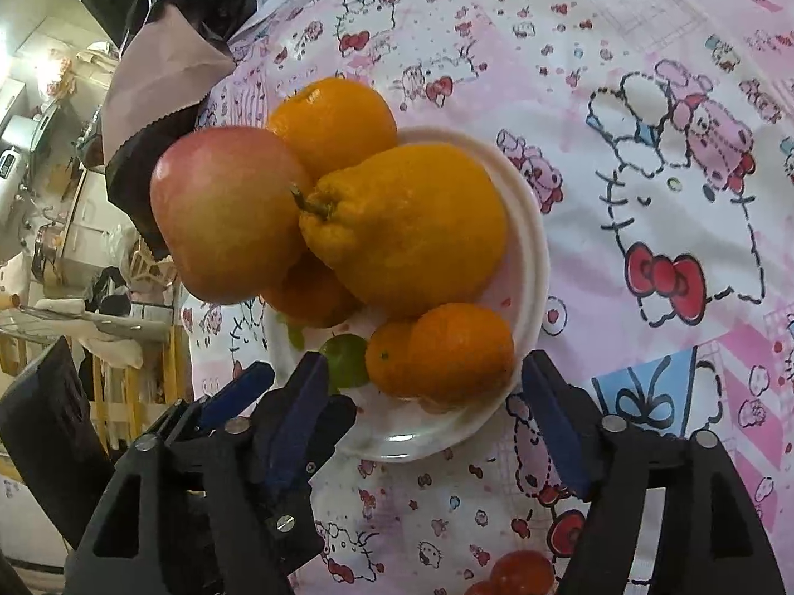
Question: Give your best guess for how wide the round orange seen at (461, 356) is. Answer in cm.
Answer: Around 4.3 cm

Question: Where along the depth axis is the plate seen at (393, 429), counting from the camera? Answer in cm.
Answer: Around 17.2 cm

Question: Can you tell how far the round orange seen at (461, 356) is from the camera? Answer in cm.
Answer: Around 12.4 cm

